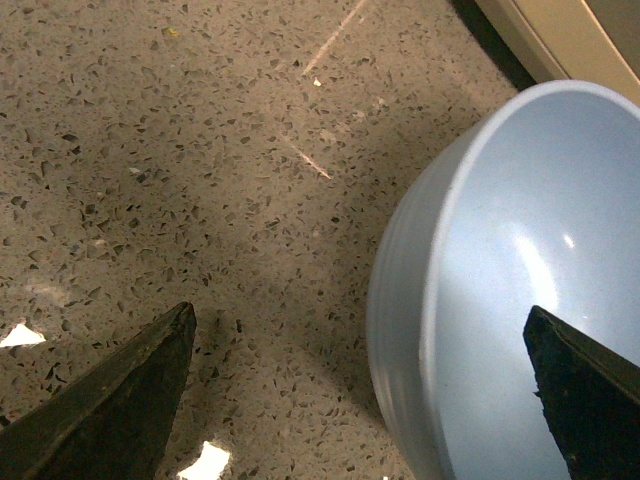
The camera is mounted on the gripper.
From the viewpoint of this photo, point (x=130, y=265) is 10.5 cm away.
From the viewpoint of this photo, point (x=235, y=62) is 12.5 cm away.
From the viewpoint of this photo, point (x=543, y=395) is 9.3 cm away.
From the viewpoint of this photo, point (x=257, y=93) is 12.8 cm away.
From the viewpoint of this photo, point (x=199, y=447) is 10.8 cm away.
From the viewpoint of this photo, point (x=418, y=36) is 16.4 cm away.
